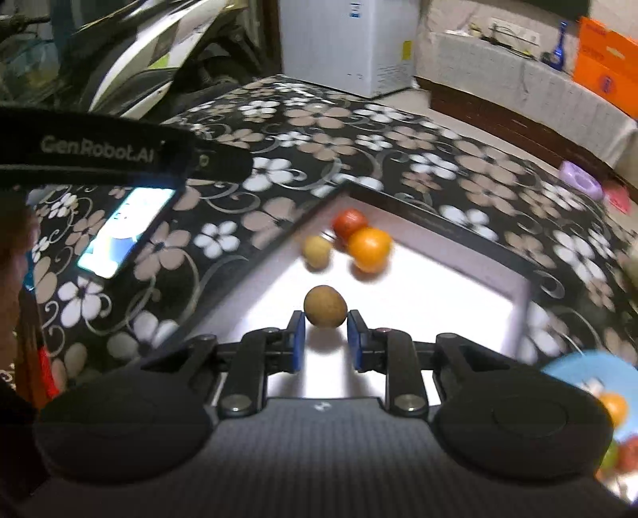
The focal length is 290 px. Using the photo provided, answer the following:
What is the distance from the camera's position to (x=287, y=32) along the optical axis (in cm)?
171.6

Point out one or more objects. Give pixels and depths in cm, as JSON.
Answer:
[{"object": "red fruit", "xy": [350, 223], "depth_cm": 23.1}, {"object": "white tray", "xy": [459, 279], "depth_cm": 22.2}, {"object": "brown fruit", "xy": [325, 306], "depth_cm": 14.4}, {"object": "yellowish fruit", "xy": [317, 251], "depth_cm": 22.2}]

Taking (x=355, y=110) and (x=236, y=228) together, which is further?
(x=355, y=110)

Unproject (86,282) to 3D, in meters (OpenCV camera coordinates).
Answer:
(-0.238, 0.038, 0.224)

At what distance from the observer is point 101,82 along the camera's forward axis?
0.677m

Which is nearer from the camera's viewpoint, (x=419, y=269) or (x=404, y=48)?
(x=419, y=269)

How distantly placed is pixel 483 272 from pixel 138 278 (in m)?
0.297

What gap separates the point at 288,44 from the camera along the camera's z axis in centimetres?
179.1

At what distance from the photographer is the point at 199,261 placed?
24.3cm

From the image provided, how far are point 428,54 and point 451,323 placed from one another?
2169 millimetres

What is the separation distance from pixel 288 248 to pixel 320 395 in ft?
0.354

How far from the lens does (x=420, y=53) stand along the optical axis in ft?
5.697

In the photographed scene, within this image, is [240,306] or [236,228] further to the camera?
[236,228]

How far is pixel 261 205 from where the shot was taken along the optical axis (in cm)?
29.3

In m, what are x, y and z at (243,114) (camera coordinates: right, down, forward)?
(-0.137, -0.223, 0.461)

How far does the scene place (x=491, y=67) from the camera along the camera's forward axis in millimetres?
1171

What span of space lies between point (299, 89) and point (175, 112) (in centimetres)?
64.7

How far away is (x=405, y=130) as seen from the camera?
0.409 meters
